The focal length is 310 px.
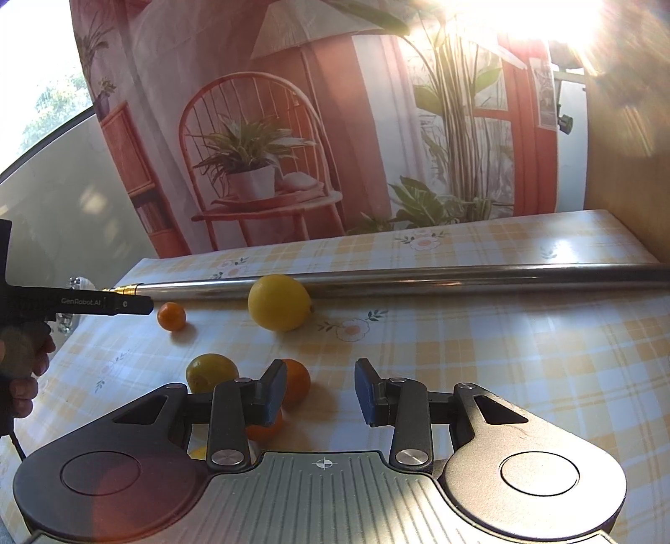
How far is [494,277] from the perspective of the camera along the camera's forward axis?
256 millimetres

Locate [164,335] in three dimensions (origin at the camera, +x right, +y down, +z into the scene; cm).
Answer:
(-19.8, 5.4, 35.8)

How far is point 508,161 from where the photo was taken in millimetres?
500

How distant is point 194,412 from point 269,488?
45 millimetres

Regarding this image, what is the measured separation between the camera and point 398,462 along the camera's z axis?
5.6 cm

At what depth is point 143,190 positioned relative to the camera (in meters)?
0.852

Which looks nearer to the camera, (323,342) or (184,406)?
(184,406)

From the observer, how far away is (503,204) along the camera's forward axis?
0.556 metres

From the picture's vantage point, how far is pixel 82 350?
0.383m

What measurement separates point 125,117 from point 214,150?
0.350 meters

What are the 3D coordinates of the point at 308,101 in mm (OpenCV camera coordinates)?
(-27, -402, 570)

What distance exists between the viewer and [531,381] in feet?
0.615

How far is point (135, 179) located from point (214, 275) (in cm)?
67.1

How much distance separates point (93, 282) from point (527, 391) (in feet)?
4.959

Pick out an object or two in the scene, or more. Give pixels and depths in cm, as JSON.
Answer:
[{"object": "greenish fruit", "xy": [212, 370], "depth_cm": 23.3}]

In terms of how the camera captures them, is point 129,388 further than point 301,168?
No

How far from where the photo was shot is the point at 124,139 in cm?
74.0

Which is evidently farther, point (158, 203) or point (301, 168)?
point (158, 203)
